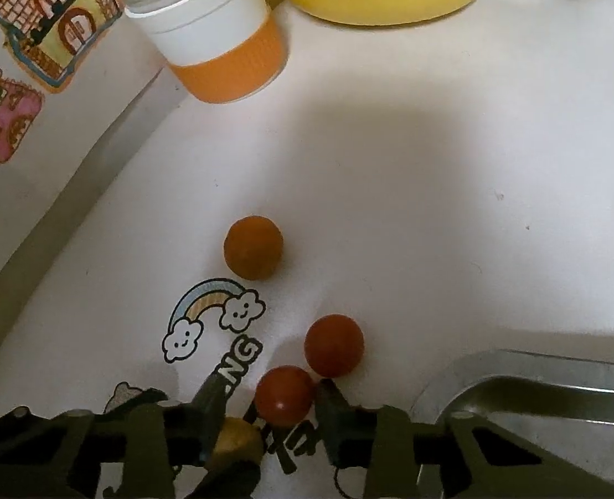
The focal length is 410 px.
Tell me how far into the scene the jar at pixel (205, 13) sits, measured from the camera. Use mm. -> 206 mm
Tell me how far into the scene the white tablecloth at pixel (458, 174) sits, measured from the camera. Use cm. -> 20.1 cm
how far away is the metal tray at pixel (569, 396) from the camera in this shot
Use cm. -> 12.7 cm
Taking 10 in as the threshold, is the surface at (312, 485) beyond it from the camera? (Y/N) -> N
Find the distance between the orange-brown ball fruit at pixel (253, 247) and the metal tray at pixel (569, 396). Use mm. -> 150 mm
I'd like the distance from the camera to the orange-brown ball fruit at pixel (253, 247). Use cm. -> 18.8 cm
